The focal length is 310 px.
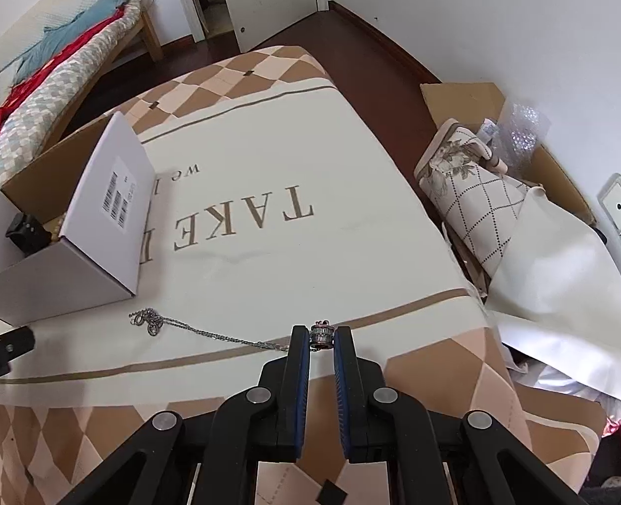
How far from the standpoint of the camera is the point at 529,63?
0.468 m

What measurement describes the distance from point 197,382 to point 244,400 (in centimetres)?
9.4

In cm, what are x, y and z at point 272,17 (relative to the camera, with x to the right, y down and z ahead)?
(-22.6, -133.6, 136.1)

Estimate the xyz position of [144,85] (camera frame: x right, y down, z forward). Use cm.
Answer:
(-97.1, -97.0, 140.2)

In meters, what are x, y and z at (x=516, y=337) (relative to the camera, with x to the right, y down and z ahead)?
(0.325, 0.134, 0.391)

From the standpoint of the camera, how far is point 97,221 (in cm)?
14.7

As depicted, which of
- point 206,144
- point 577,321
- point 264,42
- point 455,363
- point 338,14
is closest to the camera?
point 455,363

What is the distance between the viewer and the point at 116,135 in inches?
6.88

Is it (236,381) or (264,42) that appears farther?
(264,42)

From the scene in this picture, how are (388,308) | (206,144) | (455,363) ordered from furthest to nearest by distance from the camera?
1. (206,144)
2. (388,308)
3. (455,363)

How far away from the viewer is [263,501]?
4.42 inches

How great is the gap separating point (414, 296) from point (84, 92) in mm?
1165

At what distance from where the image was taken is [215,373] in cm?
15.0

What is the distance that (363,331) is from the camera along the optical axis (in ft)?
0.498

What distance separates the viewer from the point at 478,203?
467 millimetres

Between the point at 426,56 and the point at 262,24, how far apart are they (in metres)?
0.962

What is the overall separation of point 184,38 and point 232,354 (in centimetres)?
224.2

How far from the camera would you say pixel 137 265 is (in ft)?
0.611

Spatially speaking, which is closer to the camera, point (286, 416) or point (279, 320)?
point (286, 416)

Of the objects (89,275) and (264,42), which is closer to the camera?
(89,275)

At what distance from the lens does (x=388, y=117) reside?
36.65 inches

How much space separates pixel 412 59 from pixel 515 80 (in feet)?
1.933

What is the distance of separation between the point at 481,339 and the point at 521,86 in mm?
729
